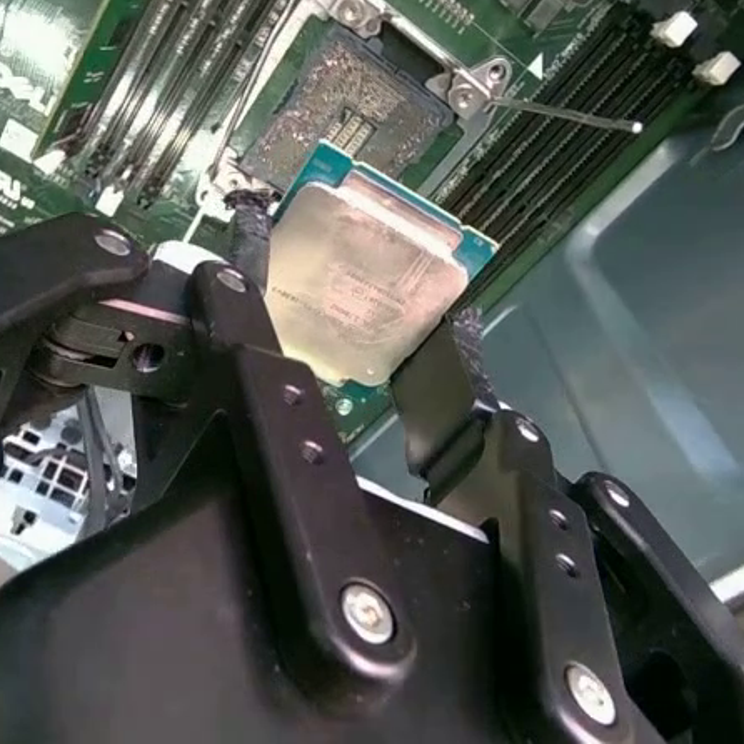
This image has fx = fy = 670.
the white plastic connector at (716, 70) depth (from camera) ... 0.198 m
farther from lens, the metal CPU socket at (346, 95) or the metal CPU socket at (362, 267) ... the metal CPU socket at (346, 95)
